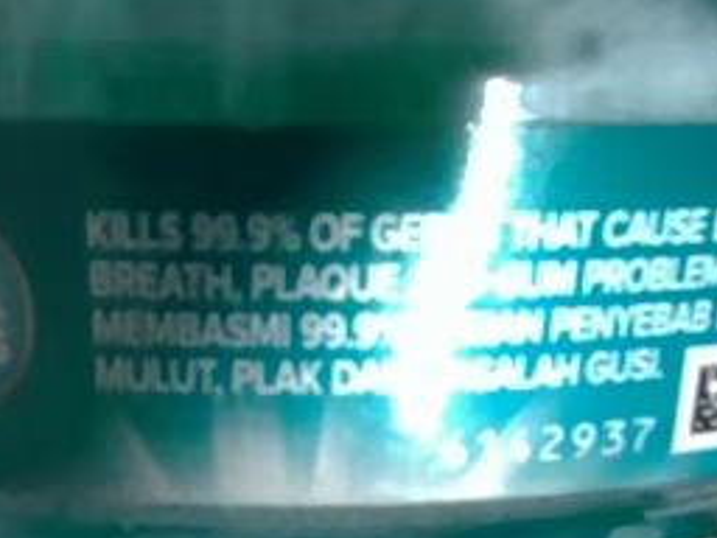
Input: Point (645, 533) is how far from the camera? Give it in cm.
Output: 5.6 centimeters
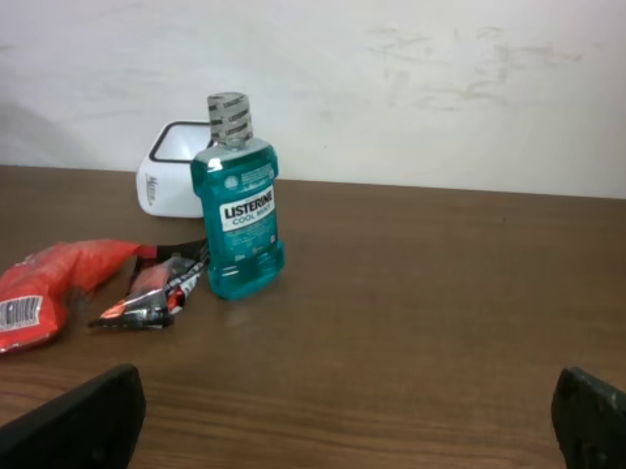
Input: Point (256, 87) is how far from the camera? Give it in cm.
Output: 58.8 centimeters
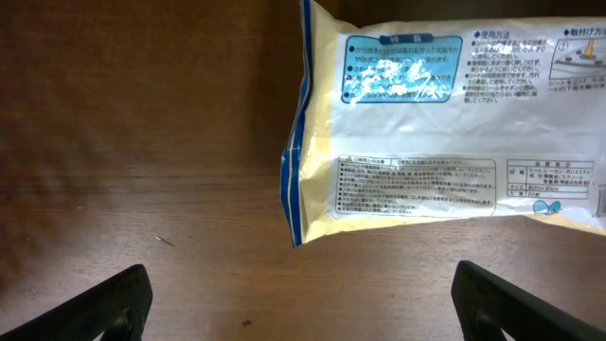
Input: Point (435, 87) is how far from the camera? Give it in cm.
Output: 15.8 centimeters
